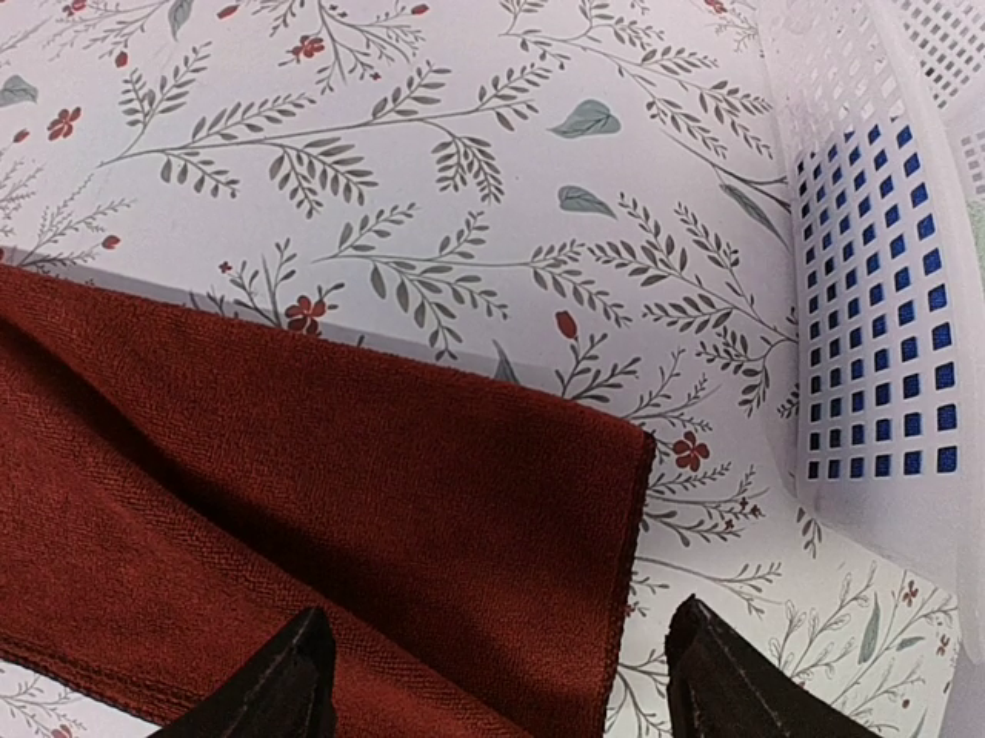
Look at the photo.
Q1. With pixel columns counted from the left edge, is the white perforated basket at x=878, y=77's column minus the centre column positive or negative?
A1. positive

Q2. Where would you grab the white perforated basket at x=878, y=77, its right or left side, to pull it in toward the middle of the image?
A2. left

